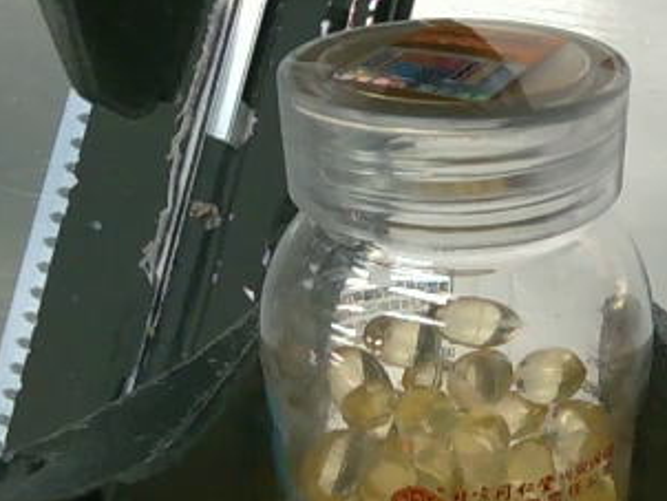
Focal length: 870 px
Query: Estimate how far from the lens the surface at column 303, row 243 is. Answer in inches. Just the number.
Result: 3.8
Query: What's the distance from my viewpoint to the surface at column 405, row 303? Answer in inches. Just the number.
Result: 3.5
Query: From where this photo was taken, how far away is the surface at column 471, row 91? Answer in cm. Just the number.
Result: 8.2
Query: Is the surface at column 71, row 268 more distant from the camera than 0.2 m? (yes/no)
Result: yes
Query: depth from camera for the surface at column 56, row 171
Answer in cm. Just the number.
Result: 38.4
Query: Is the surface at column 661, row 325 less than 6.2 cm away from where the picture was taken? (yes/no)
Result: no
